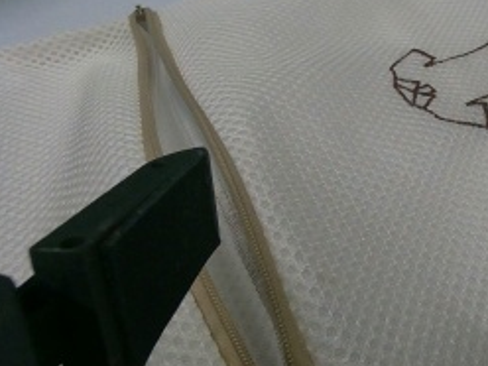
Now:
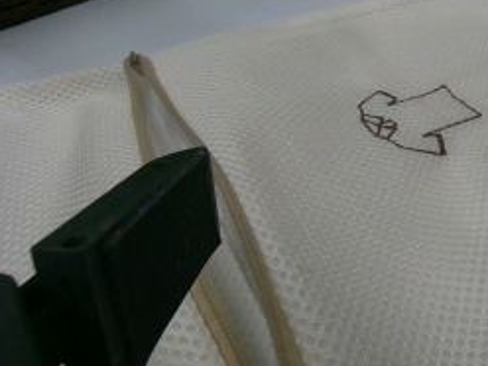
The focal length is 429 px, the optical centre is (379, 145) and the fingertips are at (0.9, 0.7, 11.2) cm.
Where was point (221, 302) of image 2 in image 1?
[223, 299]
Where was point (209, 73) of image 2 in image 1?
[221, 31]
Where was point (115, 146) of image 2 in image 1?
[117, 116]
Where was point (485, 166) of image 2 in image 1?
out of view
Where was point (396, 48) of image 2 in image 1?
out of view
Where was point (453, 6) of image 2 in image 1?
out of view
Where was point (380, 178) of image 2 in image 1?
[416, 157]
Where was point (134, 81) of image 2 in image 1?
[141, 40]
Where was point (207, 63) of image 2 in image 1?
[219, 19]
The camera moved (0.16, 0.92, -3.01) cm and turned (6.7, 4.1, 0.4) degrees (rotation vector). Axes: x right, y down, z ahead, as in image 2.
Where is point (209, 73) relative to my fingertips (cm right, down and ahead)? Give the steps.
Match in image 1: (221, 31)
Lens distortion: small
Corrected for the turn = (221, 31) rotated by (-6.7, -4.1, -0.4) degrees = (189, 82)
Parallax in x = 189 − 209 = -20 px
Pixels from centre = 189 − 379 = -190 px
Depth = (focal length × move right − pixels from centre × move ahead) ÷ parallax = (429 × 0.16 − (-190) × (-3.01)) ÷ (-20) = (68.64 − 571.9) ÷ (-20) = -503.26 ÷ (-20) = 25.2 cm
Right of the camera = (x − centre x) × depth ÷ focal length = (209 − 379) × 25.2 ÷ 429 = -10.0 cm
Down from the camera = (y − centre y) × depth ÷ focal length = (73 − 145) × 25.2 ÷ 429 = -4.2 cm
From the fingertips = (right, down, depth) − fingertips = (-10.0, -4.2, 25.2) − (0.9, 0.7, 11.2) = (-10.9, -4.9, 14.0) cm
Between the fingers? no
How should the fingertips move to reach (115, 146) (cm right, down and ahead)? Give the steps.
Match in image 1: (117, 116)
Lens distortion: small
Corrected for the turn = (117, 116) rotated by (-6.7, -4.1, -0.4) degrees = (73, 168)
Parallax in x = 73 − 115 = -42 px
Pixels from centre = 73 − 379 = -306 px
Depth = (focal length × move right − pixels from centre × move ahead) ÷ parallax = (429 × 0.16 − (-306) × (-3.01)) ÷ (-42) = (68.64 − 921.06) ÷ (-42) = -852.42 ÷ (-42) = 20.3 cm
Right of the camera = (x − centre x) × depth ÷ focal length = (115 − 379) × 20.3 ÷ 429 = -12.5 cm
Down from the camera = (y − centre y) × depth ÷ focal length = (146 − 145) × 20.3 ÷ 429 = 0.0 cm
From the fingertips = (right, down, depth) − fingertips = (-12.5, 0.0, 20.3) − (0.9, 0.7, 11.2) = (-13.4, -0.7, 9.1) cm
Between the fingers? no
